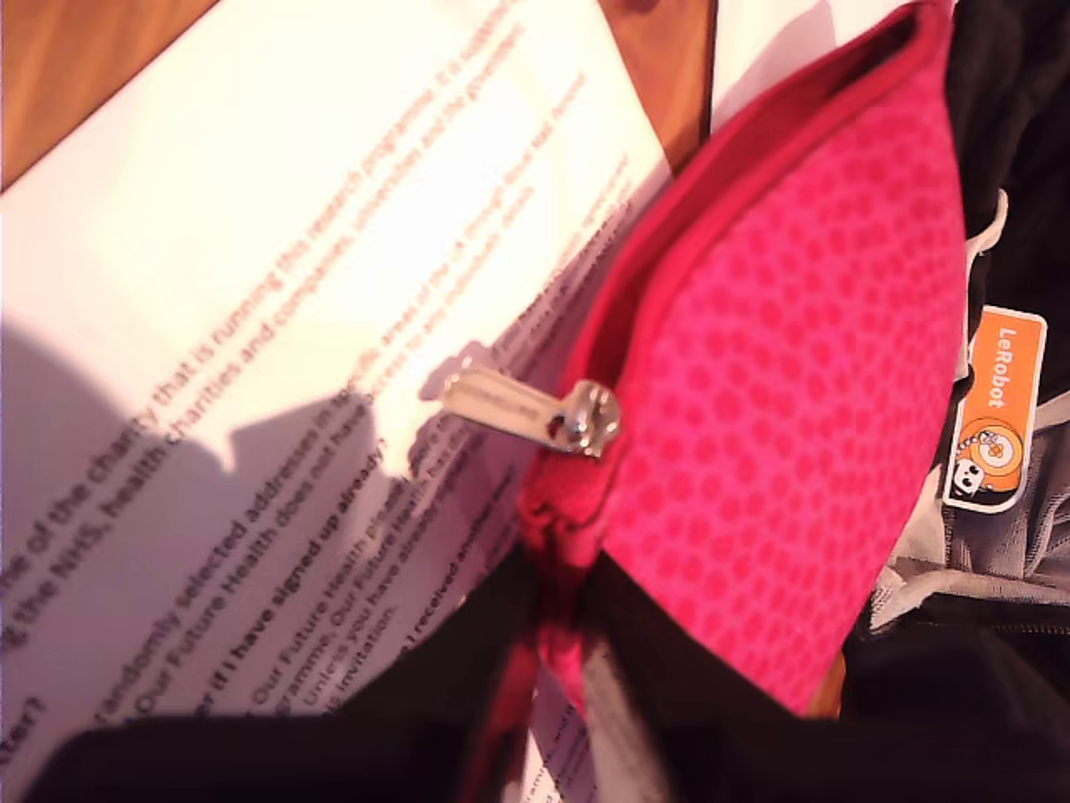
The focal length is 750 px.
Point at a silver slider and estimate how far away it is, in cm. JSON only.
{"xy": [580, 422], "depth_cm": 11.3}
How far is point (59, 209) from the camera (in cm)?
8.6
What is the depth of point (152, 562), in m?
0.10
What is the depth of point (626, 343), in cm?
13.7
